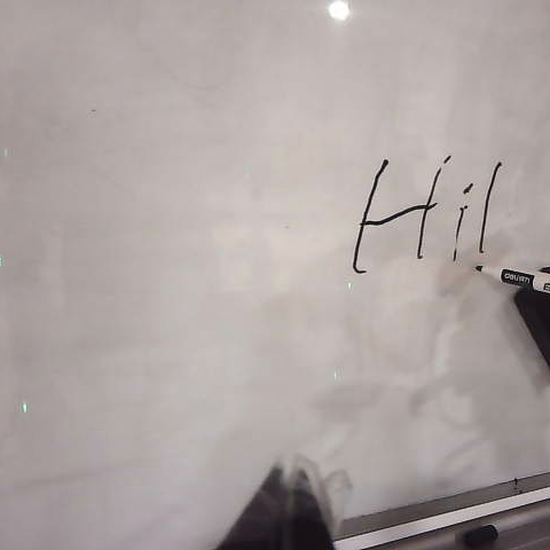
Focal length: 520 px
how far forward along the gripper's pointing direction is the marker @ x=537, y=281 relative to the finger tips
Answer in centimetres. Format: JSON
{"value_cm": 28.9}
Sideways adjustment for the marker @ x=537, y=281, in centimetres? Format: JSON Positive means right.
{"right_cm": 16.3}
